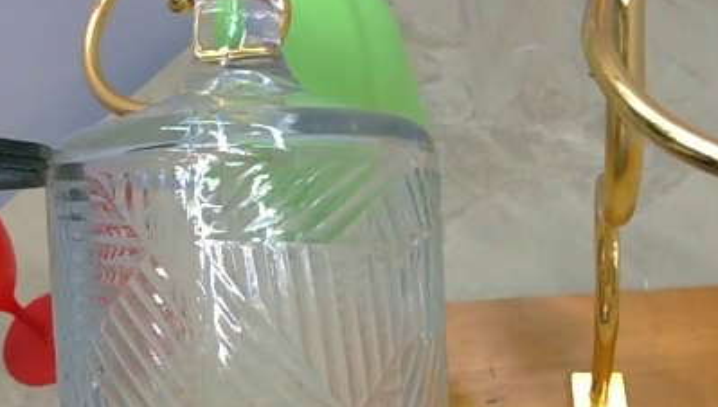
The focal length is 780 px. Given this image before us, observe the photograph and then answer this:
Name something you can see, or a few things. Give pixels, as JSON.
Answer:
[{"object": "clear cut-glass wine glass", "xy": [252, 355]}, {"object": "gold wire rack", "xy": [607, 247]}]

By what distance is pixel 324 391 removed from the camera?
112 millimetres

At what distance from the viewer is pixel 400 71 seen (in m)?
0.298

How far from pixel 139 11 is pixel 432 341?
0.592 metres

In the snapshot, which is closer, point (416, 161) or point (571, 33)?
point (416, 161)

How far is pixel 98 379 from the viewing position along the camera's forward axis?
0.113m

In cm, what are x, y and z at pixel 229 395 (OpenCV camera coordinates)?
(-1.9, 2.7, 10.8)

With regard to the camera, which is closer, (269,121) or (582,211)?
(269,121)

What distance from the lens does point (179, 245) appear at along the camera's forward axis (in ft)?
0.359

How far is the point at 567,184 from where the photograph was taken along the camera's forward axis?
514 mm

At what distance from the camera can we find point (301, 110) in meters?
0.119

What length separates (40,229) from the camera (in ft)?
1.933

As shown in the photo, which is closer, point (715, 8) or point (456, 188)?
point (456, 188)

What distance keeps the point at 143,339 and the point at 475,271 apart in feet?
1.296

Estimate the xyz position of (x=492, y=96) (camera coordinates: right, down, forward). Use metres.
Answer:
(0.091, -0.073, 0.572)

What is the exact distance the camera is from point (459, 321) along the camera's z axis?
45.1 cm

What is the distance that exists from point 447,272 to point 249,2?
0.374m

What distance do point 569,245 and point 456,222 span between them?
7.1cm
